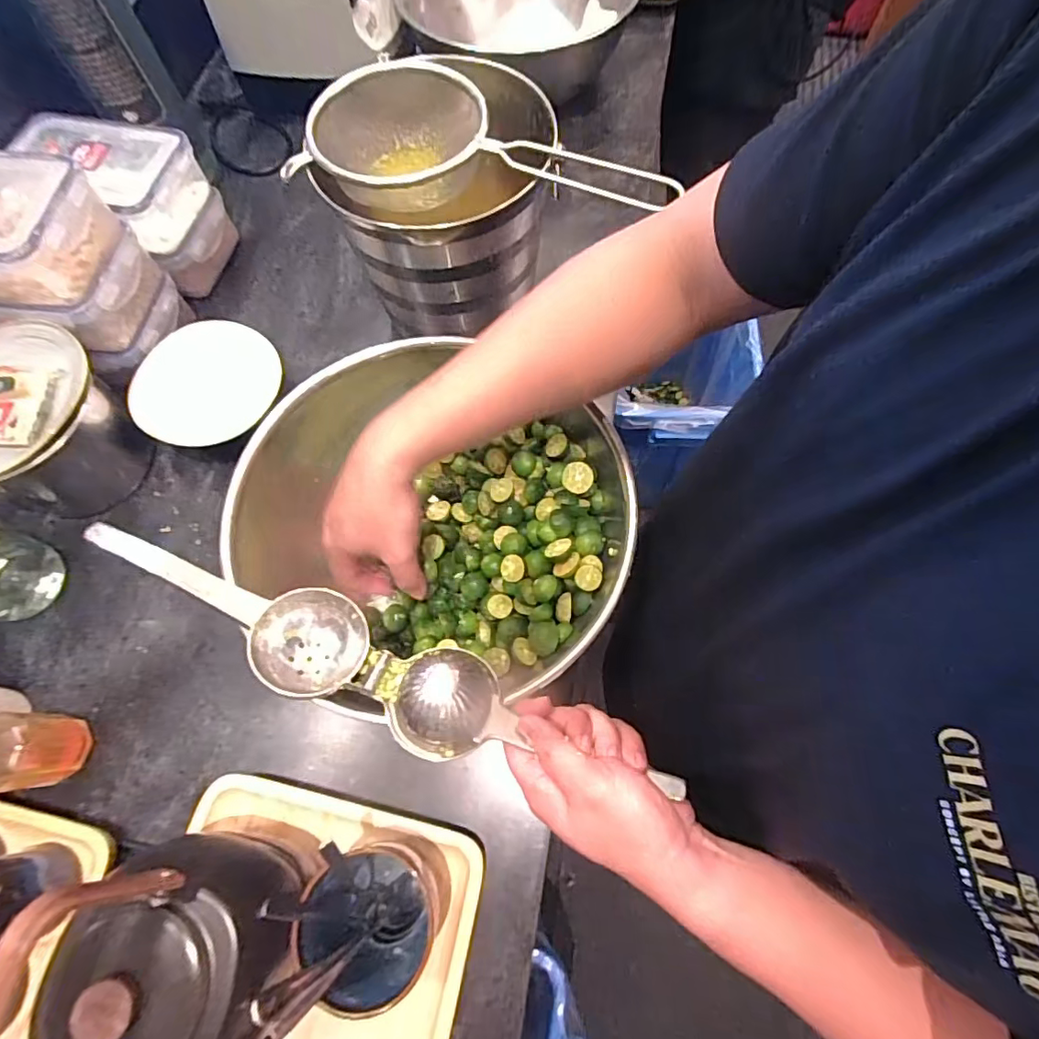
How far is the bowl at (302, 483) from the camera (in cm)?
49.1
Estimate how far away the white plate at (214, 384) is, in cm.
54.8
